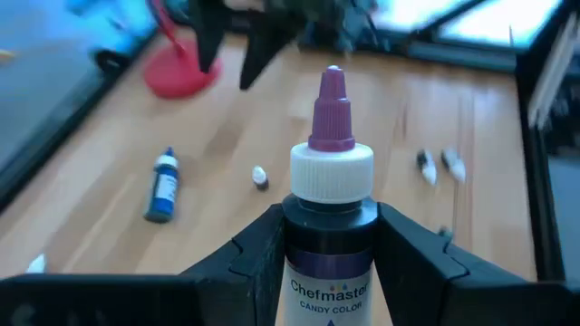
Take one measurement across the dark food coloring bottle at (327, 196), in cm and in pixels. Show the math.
Real span ~ 2.8 cm
Opposite edges: (288, 196), (369, 196)
Span in pixels = 369 - 288 = 81 px
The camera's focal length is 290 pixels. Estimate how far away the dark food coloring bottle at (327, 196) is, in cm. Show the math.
Depth = focal length * real span / span in pixels = 290 * 2.8 / 81 = 10.0 cm
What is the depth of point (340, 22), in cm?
55.4
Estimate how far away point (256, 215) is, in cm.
40.6
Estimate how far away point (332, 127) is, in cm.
9.0
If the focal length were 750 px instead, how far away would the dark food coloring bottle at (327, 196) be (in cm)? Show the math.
Depth = focal length * real span / span in pixels = 750 * 2.8 / 81 = 25.9 cm
